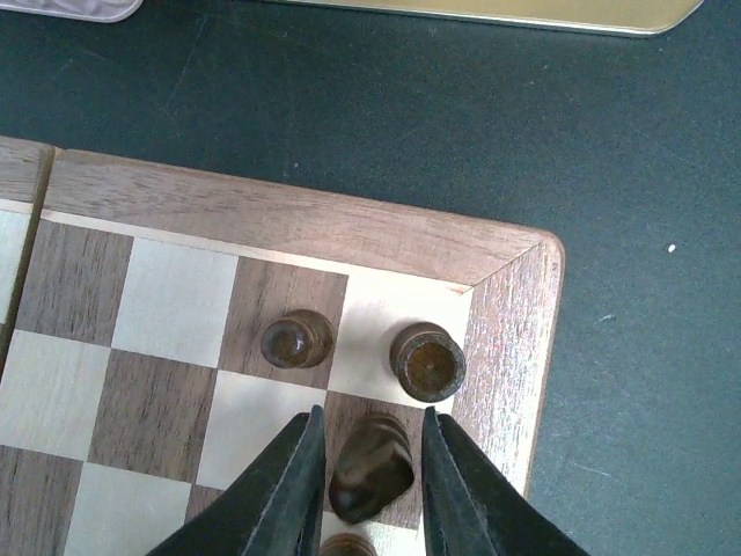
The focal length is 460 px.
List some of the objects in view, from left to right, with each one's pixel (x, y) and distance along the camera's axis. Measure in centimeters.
- wooden chessboard: [136, 387]; 12.0 cm
- brown wooden chess piece: [301, 338]; 9.4 cm
- brown wooden chess piece: [374, 466]; 9.1 cm
- brown wooden chess piece: [427, 363]; 8.8 cm

